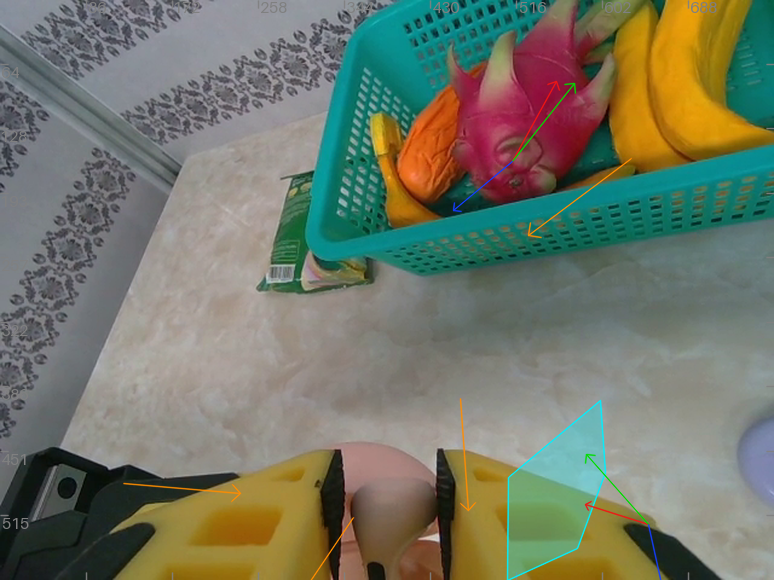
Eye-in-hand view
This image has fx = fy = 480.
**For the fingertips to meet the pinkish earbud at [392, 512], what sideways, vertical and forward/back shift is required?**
Travel 0 mm to the right, 6 mm down and 4 mm back.

